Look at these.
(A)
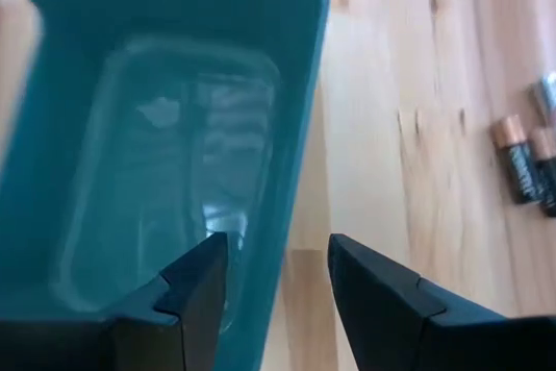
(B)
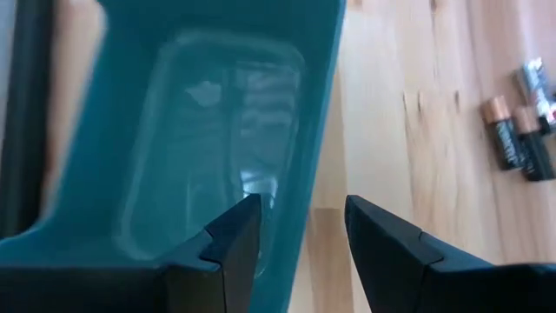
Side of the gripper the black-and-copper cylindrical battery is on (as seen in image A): right
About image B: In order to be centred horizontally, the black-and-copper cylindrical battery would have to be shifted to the left.
